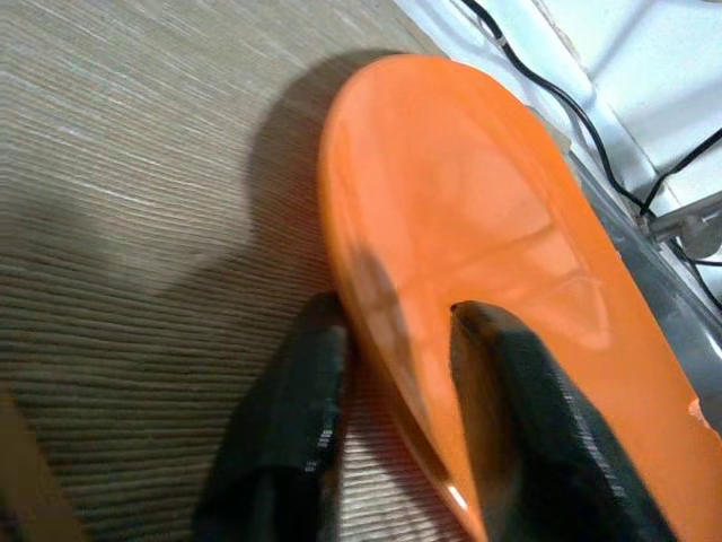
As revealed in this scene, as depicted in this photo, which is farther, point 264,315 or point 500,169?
point 500,169

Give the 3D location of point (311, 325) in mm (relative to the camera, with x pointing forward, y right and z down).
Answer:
(80, -9, 9)

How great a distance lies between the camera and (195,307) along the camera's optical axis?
9.0 centimetres

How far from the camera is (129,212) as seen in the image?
0.088 meters

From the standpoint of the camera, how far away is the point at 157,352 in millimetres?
81

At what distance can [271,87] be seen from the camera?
0.437 feet

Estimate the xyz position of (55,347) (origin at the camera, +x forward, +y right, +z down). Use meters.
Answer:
(0.072, -0.049, 0.011)

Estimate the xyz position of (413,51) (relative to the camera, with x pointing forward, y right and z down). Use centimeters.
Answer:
(21.6, 2.3, -10.7)

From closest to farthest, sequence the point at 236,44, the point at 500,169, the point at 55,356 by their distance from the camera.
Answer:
the point at 55,356 < the point at 236,44 < the point at 500,169

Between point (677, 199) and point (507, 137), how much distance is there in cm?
39.9

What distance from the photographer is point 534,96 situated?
1.192ft

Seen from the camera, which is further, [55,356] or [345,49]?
[345,49]

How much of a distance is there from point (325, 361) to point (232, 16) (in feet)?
0.382

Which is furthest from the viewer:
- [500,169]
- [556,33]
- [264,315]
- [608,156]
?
[608,156]

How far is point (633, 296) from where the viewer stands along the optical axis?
0.774 feet

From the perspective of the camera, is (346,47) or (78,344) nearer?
(78,344)

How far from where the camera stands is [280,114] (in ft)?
0.428

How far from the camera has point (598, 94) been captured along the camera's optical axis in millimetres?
410

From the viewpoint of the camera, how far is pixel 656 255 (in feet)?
1.527

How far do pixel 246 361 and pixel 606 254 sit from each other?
215 millimetres

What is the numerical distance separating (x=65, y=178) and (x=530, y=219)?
0.185 meters

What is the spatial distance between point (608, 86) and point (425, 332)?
0.393 meters
